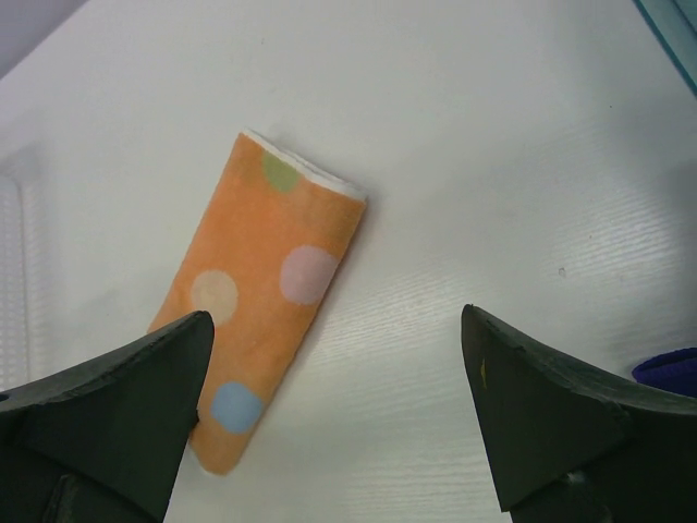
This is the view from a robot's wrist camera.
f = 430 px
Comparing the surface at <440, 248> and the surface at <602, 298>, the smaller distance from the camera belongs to the surface at <602, 298>.
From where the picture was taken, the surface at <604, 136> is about 24.8 cm away.
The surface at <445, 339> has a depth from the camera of 27.8 cm.
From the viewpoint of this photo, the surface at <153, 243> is 41.4 cm away.
